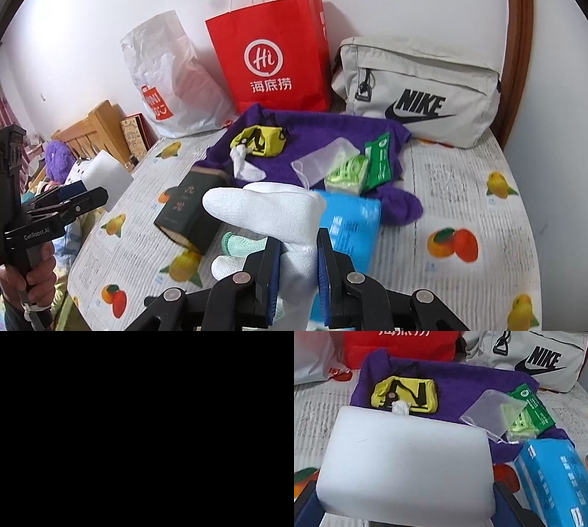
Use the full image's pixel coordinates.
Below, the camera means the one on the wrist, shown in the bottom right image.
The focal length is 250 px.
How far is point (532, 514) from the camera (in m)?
0.083
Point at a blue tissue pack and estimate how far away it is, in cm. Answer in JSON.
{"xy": [557, 486], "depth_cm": 26.7}
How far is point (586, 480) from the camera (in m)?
0.272
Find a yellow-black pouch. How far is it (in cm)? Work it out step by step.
Position in the image: (405, 394)
Opposite edges: (372, 392), (437, 398)
Size in pixels = √((437 − 372)² + (398 − 392)²) = 65 px
Physical size ≈ 10.6 cm
Distance = focal length × physical size ÷ size in pixels = 250 × 10.6 ÷ 65 = 40.8 cm
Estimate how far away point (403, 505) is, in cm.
10.1
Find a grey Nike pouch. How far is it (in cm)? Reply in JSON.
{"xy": [529, 343], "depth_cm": 46.4}
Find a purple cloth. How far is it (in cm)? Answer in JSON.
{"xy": [460, 388], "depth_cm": 47.7}
